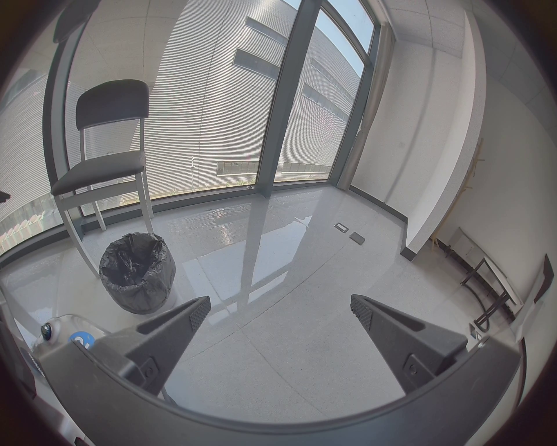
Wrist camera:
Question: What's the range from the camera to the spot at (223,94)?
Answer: The camera is 797 mm from the spot at (223,94).

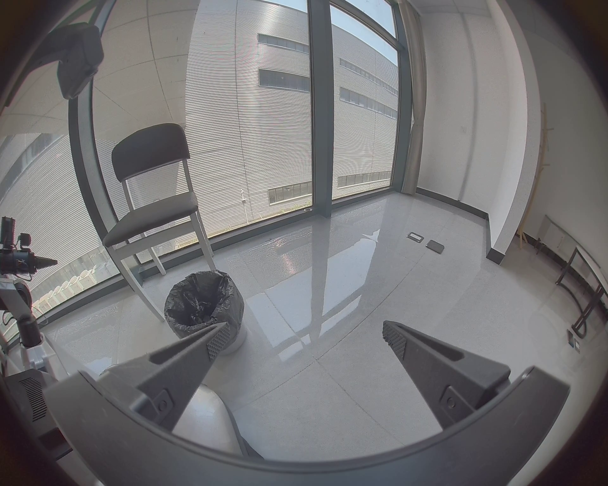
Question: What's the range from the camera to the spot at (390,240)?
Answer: The camera is 1089 mm from the spot at (390,240).

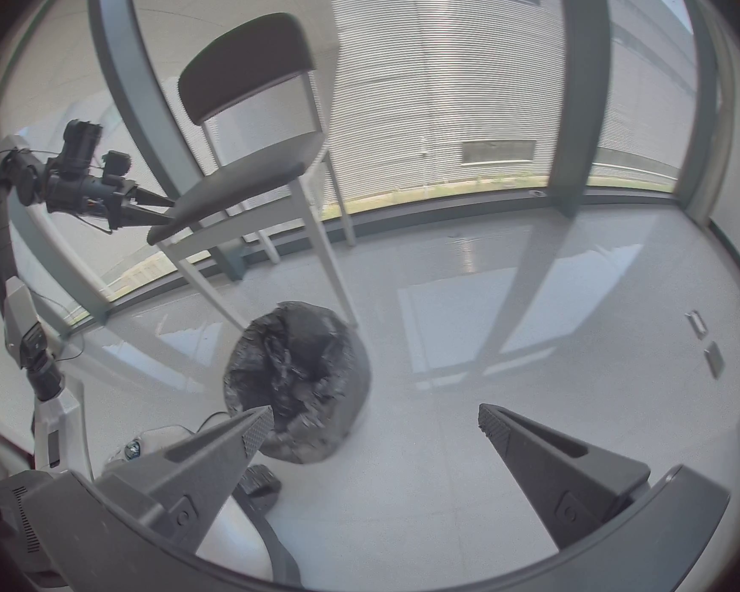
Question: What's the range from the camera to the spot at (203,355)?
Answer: The camera is 658 mm from the spot at (203,355).

